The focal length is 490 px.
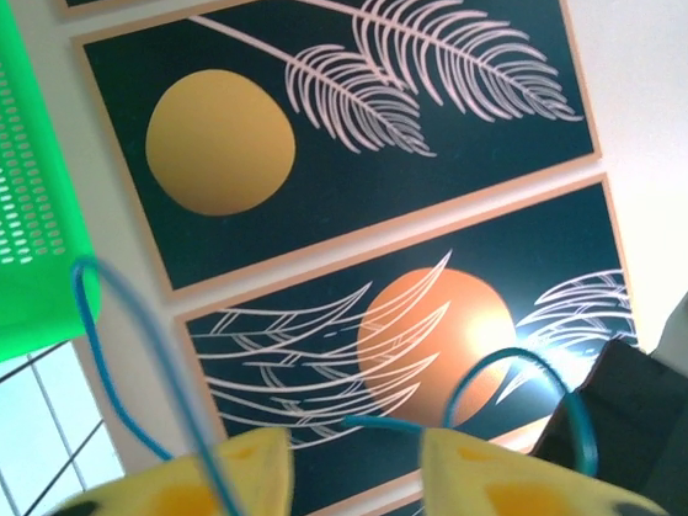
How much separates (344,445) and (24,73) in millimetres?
549

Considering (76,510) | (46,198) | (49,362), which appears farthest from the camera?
(49,362)

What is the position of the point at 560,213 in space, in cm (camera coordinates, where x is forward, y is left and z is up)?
(69.2, -31.0, 6.3)

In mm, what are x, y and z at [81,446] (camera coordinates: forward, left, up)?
(482, 264, -189)

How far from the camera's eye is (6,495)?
1.161 ft

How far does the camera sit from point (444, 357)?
0.678m

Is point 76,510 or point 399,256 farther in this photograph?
point 399,256

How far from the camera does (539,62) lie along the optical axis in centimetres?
67.1

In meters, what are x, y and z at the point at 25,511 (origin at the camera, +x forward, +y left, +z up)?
(0.367, 0.245, -0.195)

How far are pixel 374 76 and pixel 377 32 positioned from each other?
0.184 ft

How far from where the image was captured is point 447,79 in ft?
2.138

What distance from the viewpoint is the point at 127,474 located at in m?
0.596

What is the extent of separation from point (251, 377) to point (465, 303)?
30.9cm

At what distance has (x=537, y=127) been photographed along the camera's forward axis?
67.7cm

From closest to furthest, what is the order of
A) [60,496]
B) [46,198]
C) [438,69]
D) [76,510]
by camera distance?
[76,510] → [46,198] → [60,496] → [438,69]

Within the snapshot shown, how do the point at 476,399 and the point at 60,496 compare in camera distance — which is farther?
the point at 476,399

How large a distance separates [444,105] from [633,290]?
1.307ft

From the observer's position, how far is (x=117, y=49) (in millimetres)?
584

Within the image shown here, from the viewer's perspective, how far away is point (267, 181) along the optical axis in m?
0.623

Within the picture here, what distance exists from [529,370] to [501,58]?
0.438 metres

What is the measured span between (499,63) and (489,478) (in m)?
0.687

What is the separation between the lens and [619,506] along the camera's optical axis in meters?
0.062

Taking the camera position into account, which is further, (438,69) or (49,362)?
(438,69)
